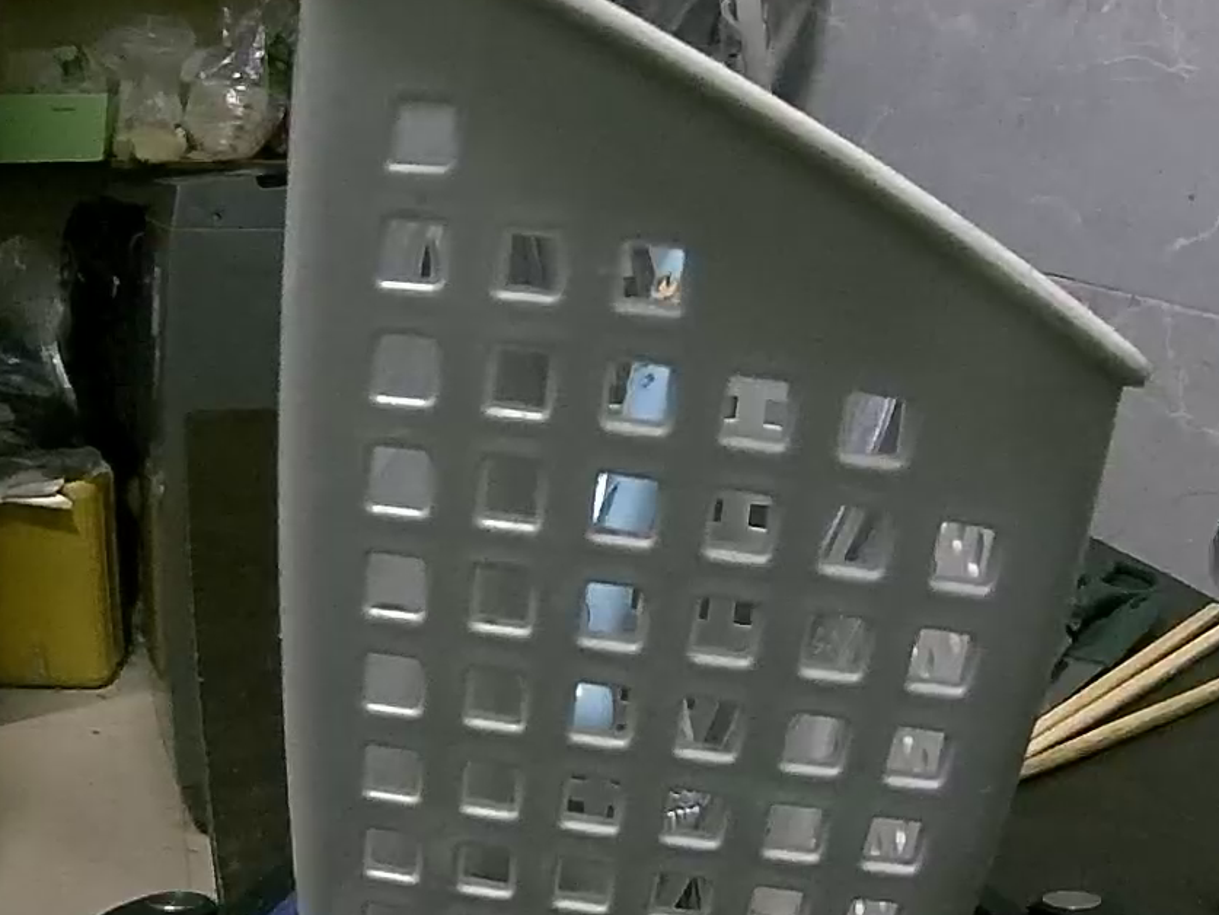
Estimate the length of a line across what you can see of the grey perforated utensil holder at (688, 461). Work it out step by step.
True size: about 6.4 cm
Edges: (282, 504), (1085, 530)
Size in the image = sqrt((1085 - 282)^2 + (530 - 504)^2) = 803 px
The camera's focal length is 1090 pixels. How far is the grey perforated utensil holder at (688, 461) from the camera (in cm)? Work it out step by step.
Distance from the camera = focal length * true size / size in the image = 1090 * 6.4 / 803 = 8.7 cm
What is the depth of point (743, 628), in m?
0.085
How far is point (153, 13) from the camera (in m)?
1.710
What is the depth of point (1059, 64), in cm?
58.1
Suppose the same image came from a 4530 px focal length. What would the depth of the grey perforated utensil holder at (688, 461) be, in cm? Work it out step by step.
Distance from the camera = focal length * true size / size in the image = 4530 * 6.4 / 803 = 36.1 cm
